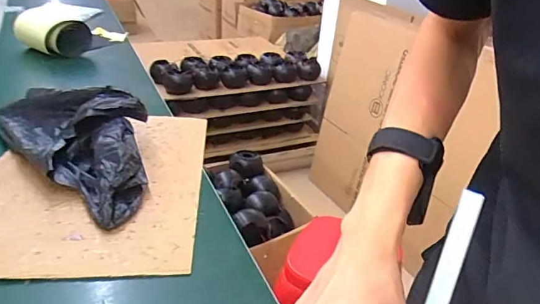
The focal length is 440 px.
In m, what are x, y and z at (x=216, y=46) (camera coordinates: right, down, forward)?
(-0.297, -0.606, 2.553)

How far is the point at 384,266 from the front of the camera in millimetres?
323

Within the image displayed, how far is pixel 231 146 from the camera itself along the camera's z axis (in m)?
2.14

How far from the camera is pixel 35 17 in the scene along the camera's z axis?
1509 mm

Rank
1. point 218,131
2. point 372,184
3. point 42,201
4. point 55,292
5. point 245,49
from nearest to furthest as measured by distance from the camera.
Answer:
point 372,184, point 55,292, point 42,201, point 218,131, point 245,49

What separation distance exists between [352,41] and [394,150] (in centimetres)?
159.9

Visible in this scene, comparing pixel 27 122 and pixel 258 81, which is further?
pixel 258 81

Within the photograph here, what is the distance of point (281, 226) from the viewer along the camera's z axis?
141.8cm

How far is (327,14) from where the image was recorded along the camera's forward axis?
2205mm

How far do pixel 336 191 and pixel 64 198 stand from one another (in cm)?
139.5

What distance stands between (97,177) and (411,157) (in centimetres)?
57.6

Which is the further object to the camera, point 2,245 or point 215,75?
point 215,75

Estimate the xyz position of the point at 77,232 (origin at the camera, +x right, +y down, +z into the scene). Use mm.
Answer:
(-287, 121, 691)

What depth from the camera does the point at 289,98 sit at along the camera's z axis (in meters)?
2.17

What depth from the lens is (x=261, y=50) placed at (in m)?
2.64

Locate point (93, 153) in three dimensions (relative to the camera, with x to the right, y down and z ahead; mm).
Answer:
(-304, 3, 797)

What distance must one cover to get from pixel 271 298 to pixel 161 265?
168 mm

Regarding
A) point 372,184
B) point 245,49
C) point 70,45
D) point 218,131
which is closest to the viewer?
point 372,184

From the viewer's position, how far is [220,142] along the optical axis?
6.881 feet

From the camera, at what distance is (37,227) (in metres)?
0.69

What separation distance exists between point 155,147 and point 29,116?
0.25m

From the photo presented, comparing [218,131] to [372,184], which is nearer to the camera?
[372,184]

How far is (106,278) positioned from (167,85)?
1397 millimetres
